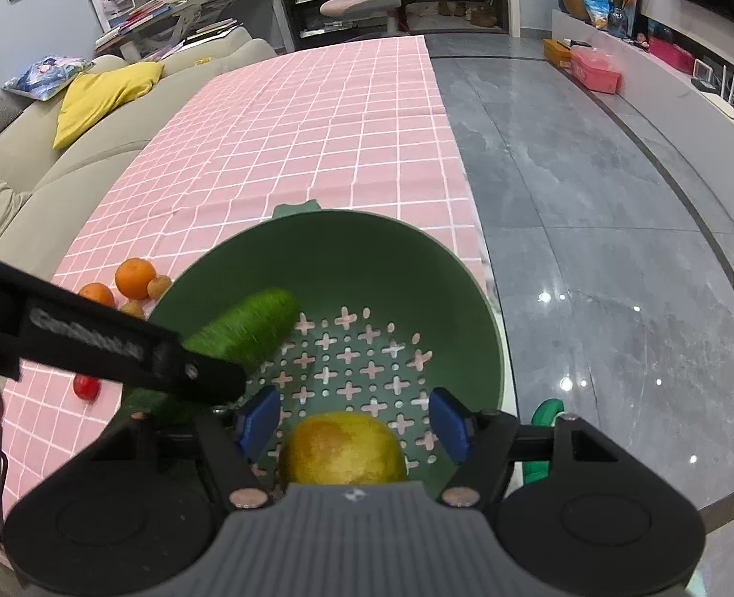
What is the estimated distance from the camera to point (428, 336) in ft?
0.746

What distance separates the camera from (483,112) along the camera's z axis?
1.268m

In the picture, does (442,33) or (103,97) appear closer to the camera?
(103,97)

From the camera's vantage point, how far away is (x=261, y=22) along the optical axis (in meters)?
2.018

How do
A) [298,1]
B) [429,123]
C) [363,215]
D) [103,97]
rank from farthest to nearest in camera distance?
[298,1]
[103,97]
[429,123]
[363,215]

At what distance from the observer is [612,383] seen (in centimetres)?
57.9

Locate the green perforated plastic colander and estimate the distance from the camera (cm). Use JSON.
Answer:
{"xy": [482, 320], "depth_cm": 16.6}

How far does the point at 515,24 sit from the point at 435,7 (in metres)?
1.305

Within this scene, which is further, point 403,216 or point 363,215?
point 403,216

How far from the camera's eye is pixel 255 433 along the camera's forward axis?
0.097m

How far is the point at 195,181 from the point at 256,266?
0.991 ft

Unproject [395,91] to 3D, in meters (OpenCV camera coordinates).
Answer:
(0.049, -0.335, 0.516)

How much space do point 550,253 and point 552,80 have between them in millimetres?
1327

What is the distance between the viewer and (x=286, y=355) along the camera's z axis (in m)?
0.253

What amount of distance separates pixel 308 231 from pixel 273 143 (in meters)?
0.310

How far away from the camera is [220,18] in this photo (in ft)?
5.444

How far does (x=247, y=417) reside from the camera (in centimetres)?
9.7

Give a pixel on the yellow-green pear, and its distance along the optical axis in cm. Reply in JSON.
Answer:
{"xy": [343, 448], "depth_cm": 13.6}

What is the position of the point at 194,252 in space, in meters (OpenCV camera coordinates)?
(-0.180, -0.049, 0.347)
